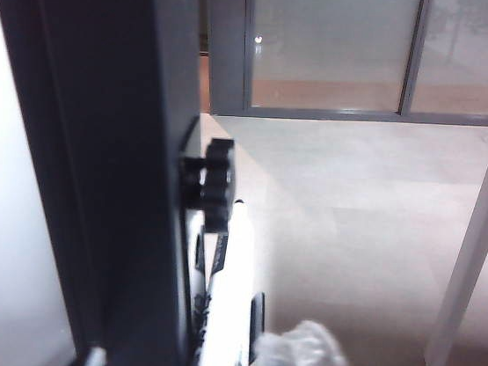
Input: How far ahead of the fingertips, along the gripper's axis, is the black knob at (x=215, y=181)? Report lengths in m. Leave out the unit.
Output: 0.015
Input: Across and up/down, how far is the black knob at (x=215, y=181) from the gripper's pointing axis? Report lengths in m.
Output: right 0.008; up 0.037
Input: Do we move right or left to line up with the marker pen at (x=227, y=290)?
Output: right
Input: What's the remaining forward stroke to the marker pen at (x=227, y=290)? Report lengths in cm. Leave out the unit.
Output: 2.9
